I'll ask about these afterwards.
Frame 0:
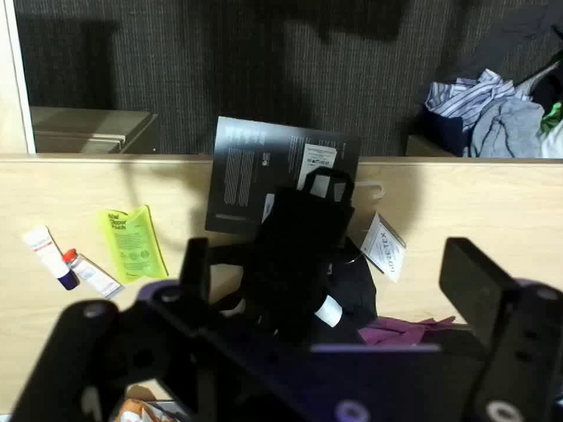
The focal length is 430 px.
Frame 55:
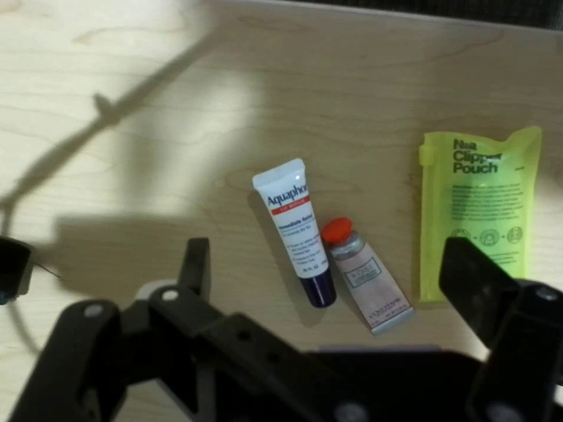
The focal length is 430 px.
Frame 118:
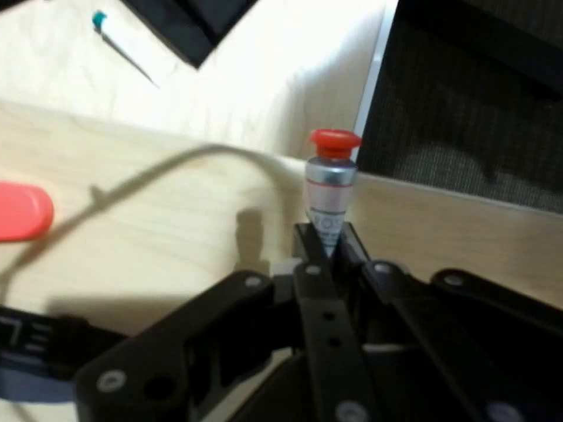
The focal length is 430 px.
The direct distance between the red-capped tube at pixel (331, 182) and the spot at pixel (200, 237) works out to 0.142 metres.
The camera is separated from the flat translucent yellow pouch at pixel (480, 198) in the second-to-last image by 0.235 metres.
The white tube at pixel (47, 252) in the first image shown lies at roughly 0.482 metres from the camera.
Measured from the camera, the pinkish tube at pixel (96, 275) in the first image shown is 0.505 metres away.
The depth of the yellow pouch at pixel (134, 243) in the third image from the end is 0.481 metres.
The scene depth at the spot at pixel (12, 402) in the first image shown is 0.588 metres.
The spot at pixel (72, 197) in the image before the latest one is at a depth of 0.229 metres.
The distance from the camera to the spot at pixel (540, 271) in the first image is 0.569 metres.
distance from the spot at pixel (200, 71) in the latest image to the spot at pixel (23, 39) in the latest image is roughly 0.144 metres
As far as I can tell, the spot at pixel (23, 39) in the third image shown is 0.330 metres from the camera.
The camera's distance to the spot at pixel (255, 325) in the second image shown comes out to 0.094 metres.
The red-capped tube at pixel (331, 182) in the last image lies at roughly 0.157 metres from the camera.
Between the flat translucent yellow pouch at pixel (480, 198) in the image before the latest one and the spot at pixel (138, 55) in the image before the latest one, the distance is 0.192 metres.
